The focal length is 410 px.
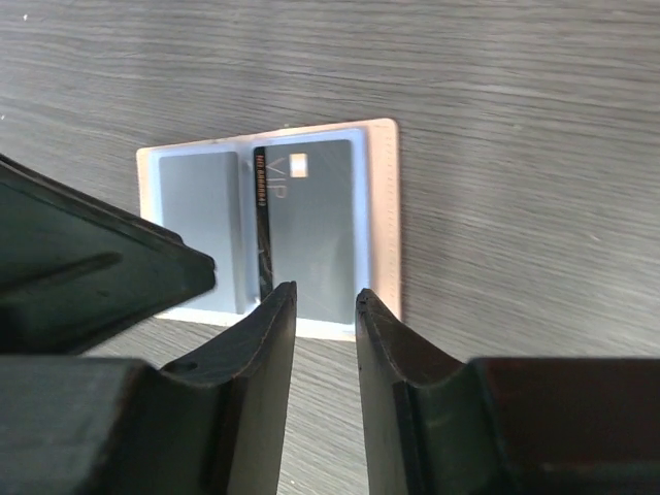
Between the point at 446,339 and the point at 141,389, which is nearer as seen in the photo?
the point at 141,389

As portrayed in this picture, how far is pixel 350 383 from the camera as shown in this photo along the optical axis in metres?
0.206

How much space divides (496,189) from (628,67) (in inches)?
2.38

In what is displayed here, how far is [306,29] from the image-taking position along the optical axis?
191mm

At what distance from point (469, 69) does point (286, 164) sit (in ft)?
0.309

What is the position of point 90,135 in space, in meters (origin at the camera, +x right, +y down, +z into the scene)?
(-0.157, -0.072, 0.260)

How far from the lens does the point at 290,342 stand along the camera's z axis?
124 mm

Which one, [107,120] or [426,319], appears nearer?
[426,319]

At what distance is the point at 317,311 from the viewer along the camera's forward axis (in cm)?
20.8

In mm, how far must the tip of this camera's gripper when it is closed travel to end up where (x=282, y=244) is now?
68

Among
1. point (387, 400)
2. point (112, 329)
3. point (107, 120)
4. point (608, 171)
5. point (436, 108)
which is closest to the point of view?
point (387, 400)

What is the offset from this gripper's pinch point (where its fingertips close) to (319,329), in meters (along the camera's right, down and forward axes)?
(-0.004, 0.024, 0.059)

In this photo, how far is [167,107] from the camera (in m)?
0.231

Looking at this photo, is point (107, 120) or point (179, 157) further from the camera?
point (107, 120)

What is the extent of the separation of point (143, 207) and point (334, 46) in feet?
0.482

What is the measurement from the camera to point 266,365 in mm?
81

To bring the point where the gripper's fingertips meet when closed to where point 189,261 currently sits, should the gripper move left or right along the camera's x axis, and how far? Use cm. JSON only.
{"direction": "left", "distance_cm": 4.7}

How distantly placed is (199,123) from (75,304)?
13.4cm

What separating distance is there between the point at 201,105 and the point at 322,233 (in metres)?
0.100

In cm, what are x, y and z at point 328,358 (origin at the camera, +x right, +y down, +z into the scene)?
(-0.2, 5.8, 20.9)

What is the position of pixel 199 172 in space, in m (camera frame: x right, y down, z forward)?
(-0.074, -0.042, 0.226)

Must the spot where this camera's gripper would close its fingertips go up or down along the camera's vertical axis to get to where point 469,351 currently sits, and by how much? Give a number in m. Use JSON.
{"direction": "down", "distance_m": 0.028}

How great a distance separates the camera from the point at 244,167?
8.43 inches

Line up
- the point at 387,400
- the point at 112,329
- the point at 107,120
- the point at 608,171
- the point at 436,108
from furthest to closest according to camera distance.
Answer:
the point at 107,120, the point at 436,108, the point at 608,171, the point at 112,329, the point at 387,400

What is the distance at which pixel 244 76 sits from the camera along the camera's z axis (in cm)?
20.8

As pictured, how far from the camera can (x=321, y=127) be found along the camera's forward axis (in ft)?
0.635

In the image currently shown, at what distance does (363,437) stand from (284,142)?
15.6 centimetres
